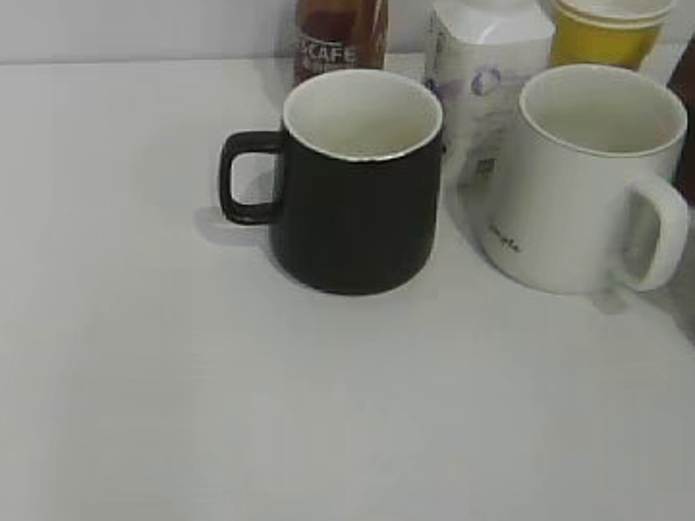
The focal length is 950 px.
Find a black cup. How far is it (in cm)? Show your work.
Pixel: (352, 180)
Opposite edges: (320, 292), (337, 70)
Span in the image = sqrt((337 - 320)**2 + (292 - 70)**2) = 223 px
Actual span ~ 11.7 cm
Distance from the camera = focal length * actual span / span in the image = 950 * 11.7 / 223 = 49.8 cm
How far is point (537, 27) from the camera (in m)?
0.509
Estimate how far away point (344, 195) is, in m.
0.461
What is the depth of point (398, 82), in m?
0.499
